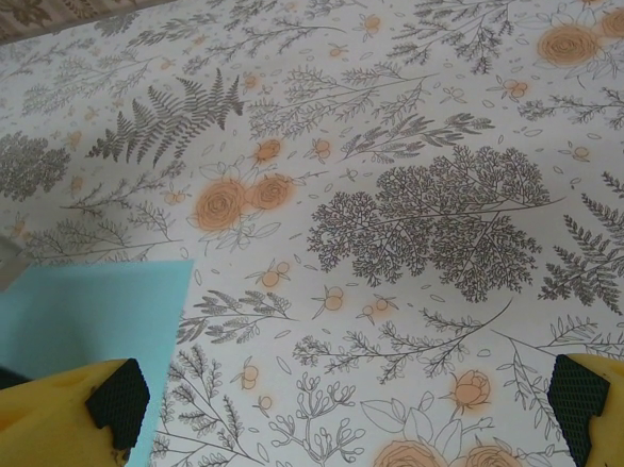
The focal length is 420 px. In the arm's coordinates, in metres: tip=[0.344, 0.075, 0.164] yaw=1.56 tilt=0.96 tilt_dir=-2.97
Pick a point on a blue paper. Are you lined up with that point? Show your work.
Blue paper: at (69, 318)
Spot straight below the gripper: (420, 413)
Error right in the image ≈ -0.251 m
Error up in the image ≈ 0.070 m
Image right, in the arm's axes = (cos(yaw), sin(yaw)) = (cos(1.56), sin(1.56)) = (0.011, 1.000)
Image up, in the arm's axes = (-sin(yaw), cos(yaw)) = (-1.000, 0.011)
Move = error right · image right + error up · image up = -0.251 · (0.011, 1.000) + 0.070 · (-1.000, 0.011) = (-0.073, -0.250) m
Target = tip + move = (0.344, 0.075) + (-0.073, -0.250) = (0.271, -0.175) m
Distance to move = √((-0.073)² + (-0.250)²) = 0.260 m
Lined up (within 0.02 m)? 0.260 ≥ 0.02, so no
